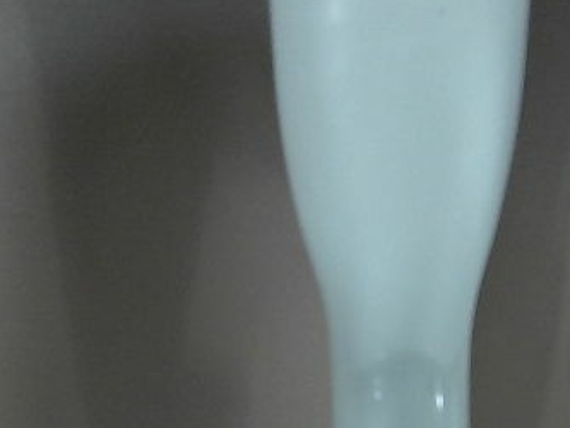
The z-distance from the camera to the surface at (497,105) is twelve centimetres.
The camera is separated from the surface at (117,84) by eighteen centimetres.
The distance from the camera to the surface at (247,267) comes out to nineteen centimetres.
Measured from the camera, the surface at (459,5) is twelve centimetres away.
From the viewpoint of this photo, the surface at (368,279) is thirteen centimetres away.
